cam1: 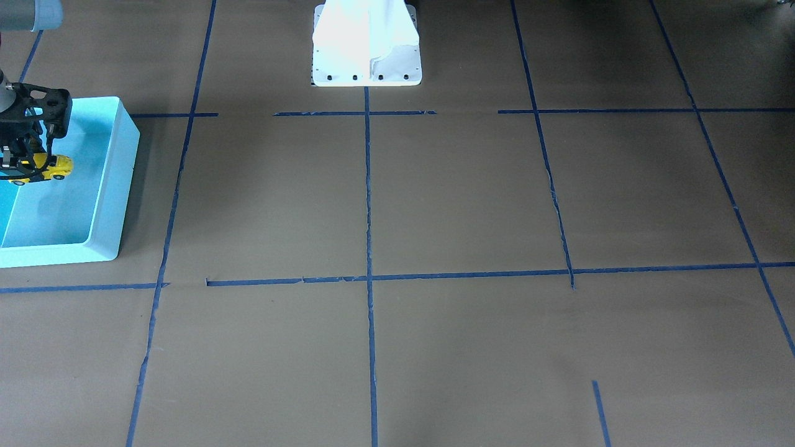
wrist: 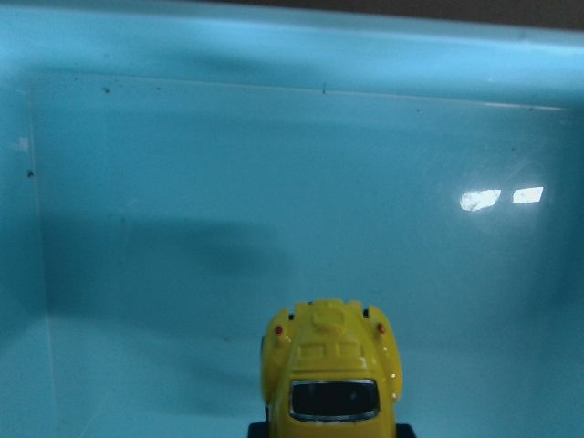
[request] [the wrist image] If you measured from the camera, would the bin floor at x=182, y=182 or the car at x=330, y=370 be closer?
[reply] The car.
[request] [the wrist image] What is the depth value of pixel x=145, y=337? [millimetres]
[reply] 221 mm.
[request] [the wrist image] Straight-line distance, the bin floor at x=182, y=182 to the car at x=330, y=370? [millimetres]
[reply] 120 mm.
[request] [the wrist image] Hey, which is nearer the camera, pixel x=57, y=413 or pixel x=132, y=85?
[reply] Pixel x=132, y=85.
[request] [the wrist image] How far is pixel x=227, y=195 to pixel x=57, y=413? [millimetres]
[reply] 156 mm.
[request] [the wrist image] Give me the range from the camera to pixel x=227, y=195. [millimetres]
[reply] 204 mm.
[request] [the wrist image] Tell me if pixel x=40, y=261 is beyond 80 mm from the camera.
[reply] Yes.
